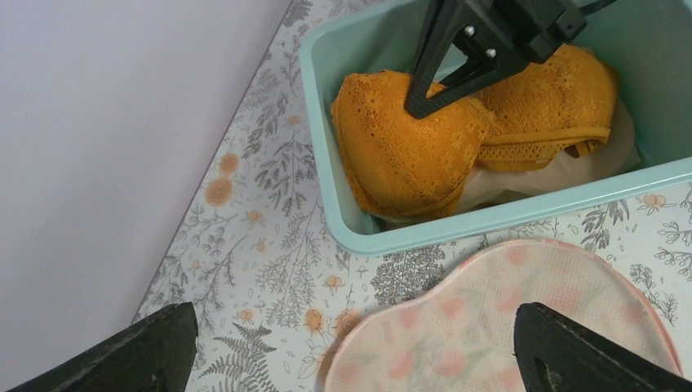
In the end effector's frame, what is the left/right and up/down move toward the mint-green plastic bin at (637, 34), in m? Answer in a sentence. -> To center the mint-green plastic bin at (637, 34) on the tool axis, the gripper moves 0.232 m right and 0.069 m up.
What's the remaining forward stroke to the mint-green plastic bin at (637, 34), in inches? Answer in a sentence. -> For the fingertips to be even with the mint-green plastic bin at (637, 34), the arm must advance 9.7 in.
